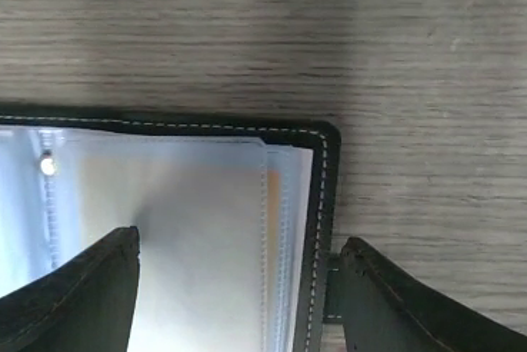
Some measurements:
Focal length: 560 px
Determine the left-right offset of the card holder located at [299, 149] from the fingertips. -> 17 millimeters right, roughly.
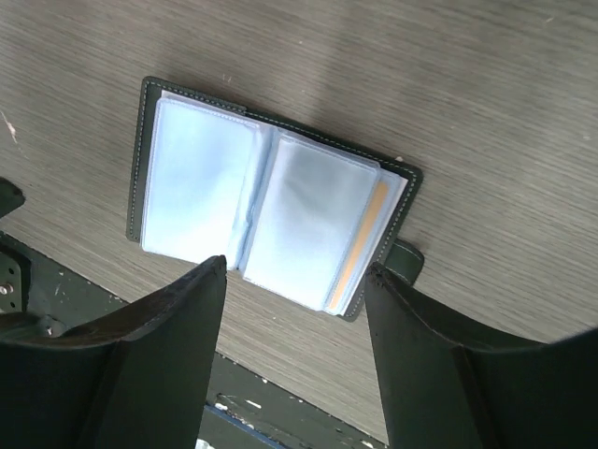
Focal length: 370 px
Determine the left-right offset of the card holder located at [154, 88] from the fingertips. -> 77 millimeters left, roughly.
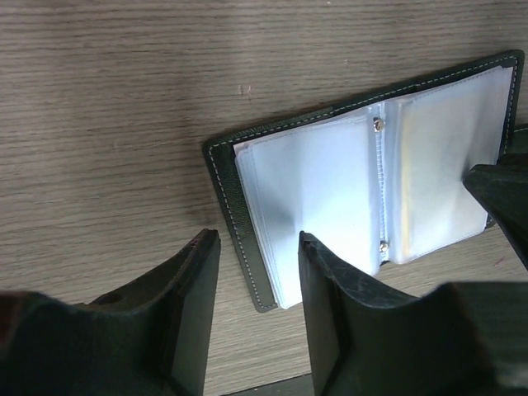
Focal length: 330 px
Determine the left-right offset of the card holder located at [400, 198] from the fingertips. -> 73 millimeters right, roughly.
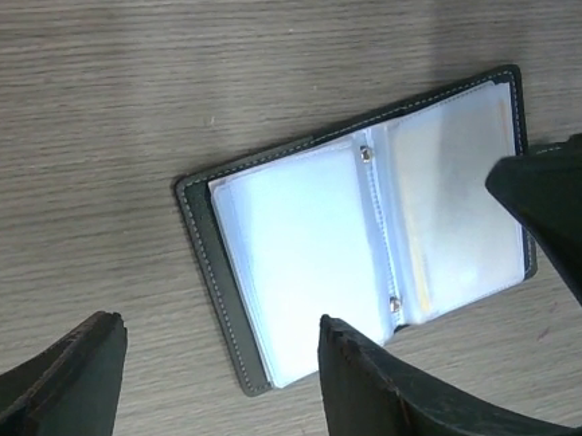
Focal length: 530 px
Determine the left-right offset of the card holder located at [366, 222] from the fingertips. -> 61 millimeters right, roughly.
